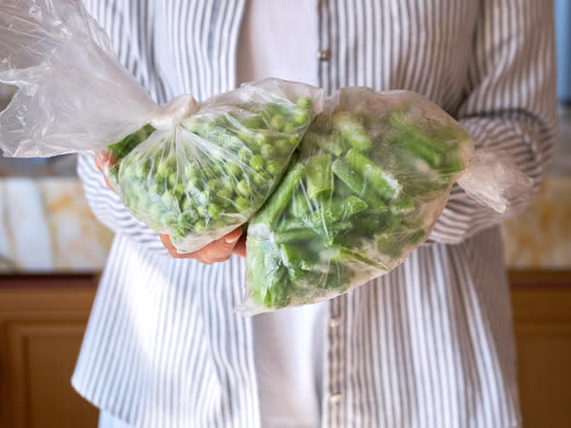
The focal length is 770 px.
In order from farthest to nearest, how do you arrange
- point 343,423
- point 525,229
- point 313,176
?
1. point 525,229
2. point 343,423
3. point 313,176

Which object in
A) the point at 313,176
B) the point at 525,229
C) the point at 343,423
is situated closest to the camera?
the point at 313,176

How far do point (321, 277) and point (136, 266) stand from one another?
1.05 ft

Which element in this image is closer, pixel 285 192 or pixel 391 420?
pixel 285 192

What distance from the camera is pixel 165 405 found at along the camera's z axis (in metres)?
0.77

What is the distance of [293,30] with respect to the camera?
71 centimetres

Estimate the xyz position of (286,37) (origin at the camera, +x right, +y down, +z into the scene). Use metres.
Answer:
(0.00, -0.16, 0.71)

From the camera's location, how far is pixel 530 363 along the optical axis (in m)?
1.30

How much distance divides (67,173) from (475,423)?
0.86 m

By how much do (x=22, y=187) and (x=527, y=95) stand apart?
846mm

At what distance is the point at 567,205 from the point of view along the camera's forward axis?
1.23m

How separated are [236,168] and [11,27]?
21cm

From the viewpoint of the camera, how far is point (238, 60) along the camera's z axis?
72 centimetres

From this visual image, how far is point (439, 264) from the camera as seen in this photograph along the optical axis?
752mm

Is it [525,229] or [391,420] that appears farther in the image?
[525,229]

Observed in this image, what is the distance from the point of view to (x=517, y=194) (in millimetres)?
662

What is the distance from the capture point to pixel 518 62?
2.43ft

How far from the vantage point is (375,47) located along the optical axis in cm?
70

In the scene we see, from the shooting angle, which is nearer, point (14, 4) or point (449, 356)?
point (14, 4)

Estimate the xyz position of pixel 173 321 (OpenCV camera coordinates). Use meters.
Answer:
(-0.11, 0.10, 0.76)

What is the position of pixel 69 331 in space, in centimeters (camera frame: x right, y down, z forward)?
(-36, 20, 133)

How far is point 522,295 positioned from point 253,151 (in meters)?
0.87

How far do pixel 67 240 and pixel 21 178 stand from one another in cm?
13
